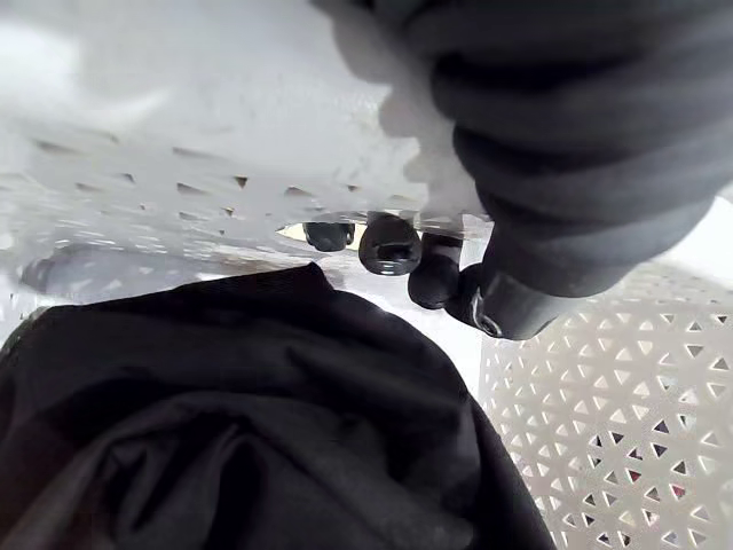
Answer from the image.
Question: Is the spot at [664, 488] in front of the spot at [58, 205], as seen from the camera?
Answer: nope

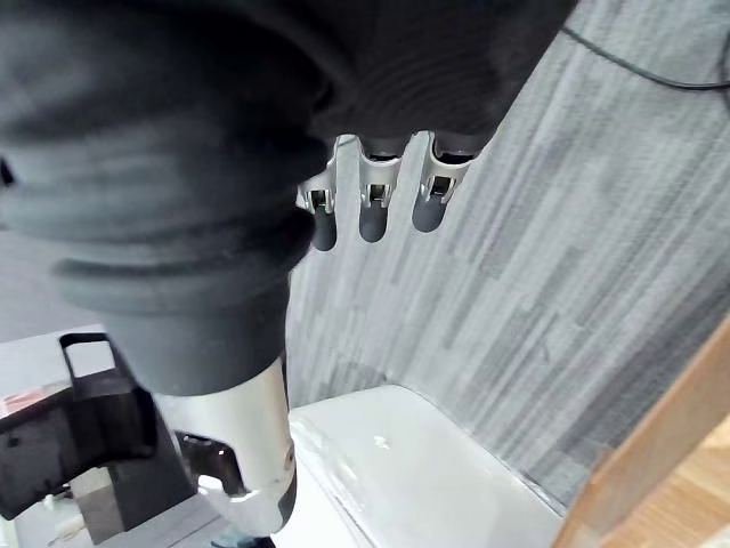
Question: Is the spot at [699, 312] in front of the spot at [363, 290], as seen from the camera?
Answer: yep

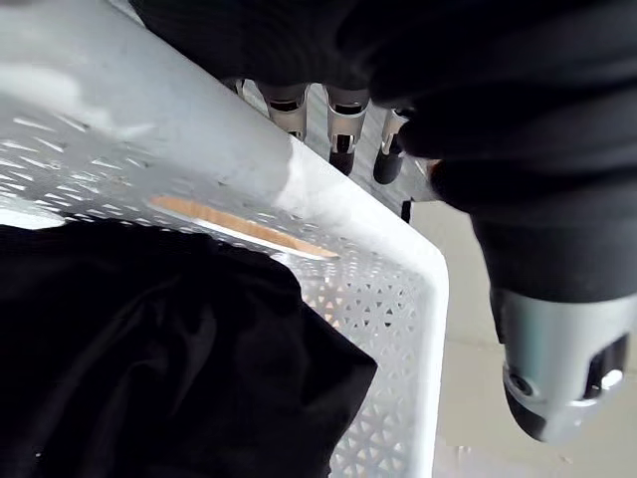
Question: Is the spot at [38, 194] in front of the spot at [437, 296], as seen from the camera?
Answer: yep

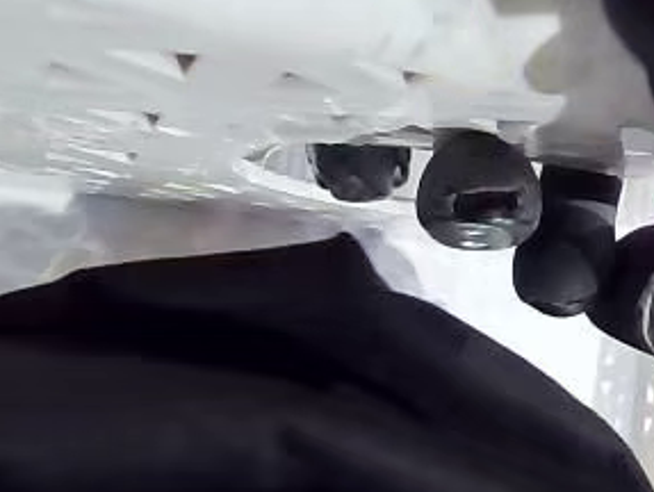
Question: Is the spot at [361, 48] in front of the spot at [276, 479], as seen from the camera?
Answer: yep

